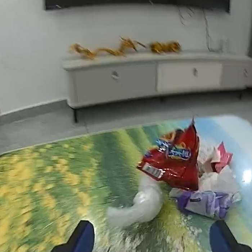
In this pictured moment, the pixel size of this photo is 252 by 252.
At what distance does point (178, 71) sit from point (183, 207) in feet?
4.944

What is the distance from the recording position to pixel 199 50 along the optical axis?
188.5cm

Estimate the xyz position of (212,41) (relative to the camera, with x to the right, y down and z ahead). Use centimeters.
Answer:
(78.3, -83.2, 189.3)

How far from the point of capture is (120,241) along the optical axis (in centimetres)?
22.8

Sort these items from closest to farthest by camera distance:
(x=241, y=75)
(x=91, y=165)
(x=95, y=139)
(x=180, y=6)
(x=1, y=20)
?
(x=91, y=165)
(x=95, y=139)
(x=1, y=20)
(x=180, y=6)
(x=241, y=75)

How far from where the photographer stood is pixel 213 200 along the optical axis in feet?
0.762

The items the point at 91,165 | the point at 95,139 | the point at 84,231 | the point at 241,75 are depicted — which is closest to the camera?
the point at 84,231

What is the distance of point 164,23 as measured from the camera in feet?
5.598

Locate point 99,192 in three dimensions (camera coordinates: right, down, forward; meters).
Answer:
(-0.039, 0.093, 0.301)

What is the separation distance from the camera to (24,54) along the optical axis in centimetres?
150.9

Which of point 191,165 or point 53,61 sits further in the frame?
point 53,61

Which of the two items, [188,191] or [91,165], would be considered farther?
[91,165]

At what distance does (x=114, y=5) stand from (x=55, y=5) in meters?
0.446

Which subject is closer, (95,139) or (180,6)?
(95,139)

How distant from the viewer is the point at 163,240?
224 millimetres

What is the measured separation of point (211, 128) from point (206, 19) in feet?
5.726

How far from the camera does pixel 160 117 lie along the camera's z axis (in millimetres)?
1580

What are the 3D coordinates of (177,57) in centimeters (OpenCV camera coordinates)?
(37.1, -52.3, 158.2)

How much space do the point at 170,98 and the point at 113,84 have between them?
59.1cm

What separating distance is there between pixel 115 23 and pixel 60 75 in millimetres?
580

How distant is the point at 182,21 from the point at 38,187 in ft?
6.060

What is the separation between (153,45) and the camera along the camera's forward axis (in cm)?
165.1

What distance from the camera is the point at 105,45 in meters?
1.664
